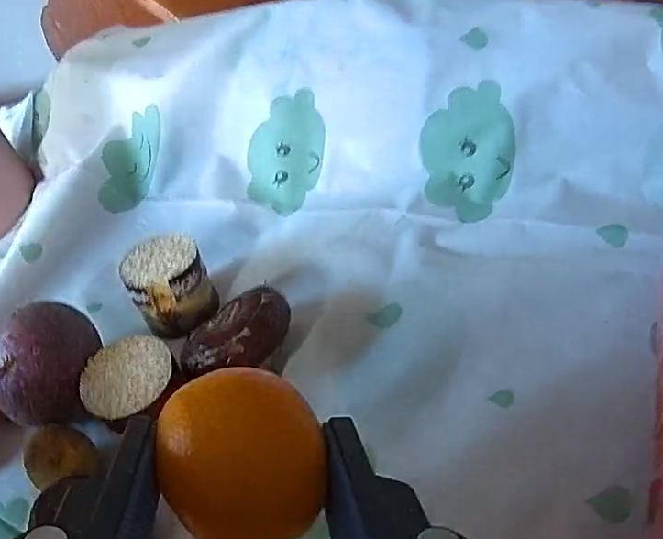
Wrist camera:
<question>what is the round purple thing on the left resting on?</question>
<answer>a white patterned sheet</answer>
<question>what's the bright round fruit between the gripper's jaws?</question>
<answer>orange</answer>
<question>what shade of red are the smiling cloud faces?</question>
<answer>they're green, not red</answer>
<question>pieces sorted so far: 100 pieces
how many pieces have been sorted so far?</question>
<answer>100 pieces</answer>
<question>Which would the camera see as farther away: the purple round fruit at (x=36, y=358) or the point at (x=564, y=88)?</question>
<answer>point at (x=564, y=88)</answer>
